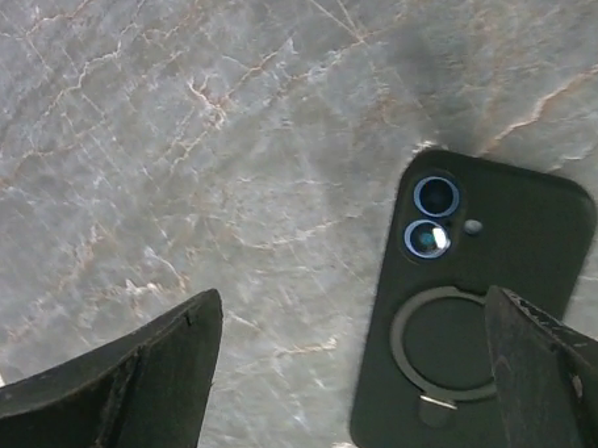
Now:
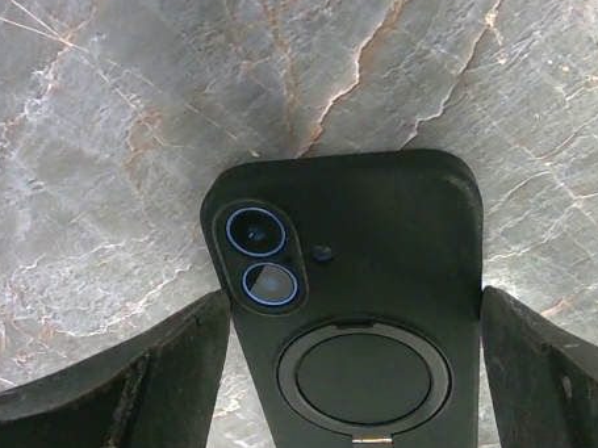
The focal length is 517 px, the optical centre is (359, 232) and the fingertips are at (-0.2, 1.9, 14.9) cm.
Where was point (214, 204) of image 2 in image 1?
[417, 168]
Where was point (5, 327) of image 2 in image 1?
[198, 221]
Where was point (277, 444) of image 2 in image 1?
[359, 385]
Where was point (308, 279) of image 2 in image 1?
[457, 243]
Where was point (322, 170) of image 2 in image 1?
[497, 168]
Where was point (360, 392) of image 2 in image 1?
[446, 352]
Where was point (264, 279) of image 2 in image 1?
[424, 233]
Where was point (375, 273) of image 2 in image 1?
[498, 254]
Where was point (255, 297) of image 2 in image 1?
[410, 246]
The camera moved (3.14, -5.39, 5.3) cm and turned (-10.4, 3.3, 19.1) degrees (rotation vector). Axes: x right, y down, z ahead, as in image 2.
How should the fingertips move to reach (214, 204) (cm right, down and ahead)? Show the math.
In image 1: (417, 168)
Lens distortion: small
Corrected for the turn = (417, 168) rotated by (10.4, -3.3, -19.1) degrees = (348, 60)
Disparity in y = 60 − 204 = -144 px
Pixels from centre = 60 − 232 = -172 px
Depth = (focal length × move down − pixels from centre × move ahead) / disparity = (517 × (-5.39) − (-172) × 5.3) / (-144) = (-2786.63 − (-911.6)) / (-144) = -1875.03 / (-144) = 13.0 cm
Right of the camera = (x − centre x) × depth / focal length = (214 − 359) × 13.0 / 517 = -3.6 cm
Down from the camera = (y − centre y) × depth / focal length = (204 − 232) × 13.0 / 517 = -0.7 cm
Offset = (right, down, depth) − fingertips = (-3.6, -0.7, 13.0) − (-0.2, 1.9, 14.9) = (-3.4, -2.6, -1.9) cm
Between the fingers? no
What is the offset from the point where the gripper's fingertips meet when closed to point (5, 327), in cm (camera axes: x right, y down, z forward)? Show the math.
In image 1: (198, 221)
Lens distortion: small
Corrected for the turn = (198, 221) rotated by (10.4, -3.3, -19.1) degrees = (153, 187)
Disparity in x = 153 − 5 = 148 px
Pixels from centre = 153 − 359 = -206 px
Depth = (focal length × move right − pixels from centre × move ahead) / disparity = (517 × 3.14 − (-206) × 5.3) / 148 = (1623.38 − (-1091.8)) / 148 = 2715.18 / 148 = 18.3 cm
Right of the camera ≈ -12.7 cm
Down from the camera ≈ 3.4 cm
Offset = (right, down, depth) − fingertips = (-12.7, 3.4, 18.3) − (-0.2, 1.9, 14.9) = (-12.5, 1.5, 3.4) cm
Between the fingers? no
